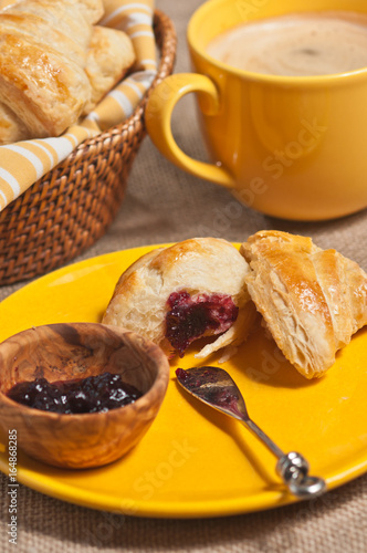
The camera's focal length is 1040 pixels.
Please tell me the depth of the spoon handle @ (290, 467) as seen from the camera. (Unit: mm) Along the camera's viewing axis, the spoon handle @ (290, 467) is 433 mm out.
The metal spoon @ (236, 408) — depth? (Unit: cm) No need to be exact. The estimated depth of the metal spoon @ (236, 408) from the camera is 47 cm.
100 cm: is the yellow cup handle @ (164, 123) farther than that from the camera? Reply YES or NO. NO
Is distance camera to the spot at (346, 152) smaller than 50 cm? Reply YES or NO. NO
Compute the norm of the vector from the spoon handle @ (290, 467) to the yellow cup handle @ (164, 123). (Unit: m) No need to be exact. Taking depth into account, the spoon handle @ (290, 467) and the yellow cup handle @ (164, 123) are 0.25 m apart.
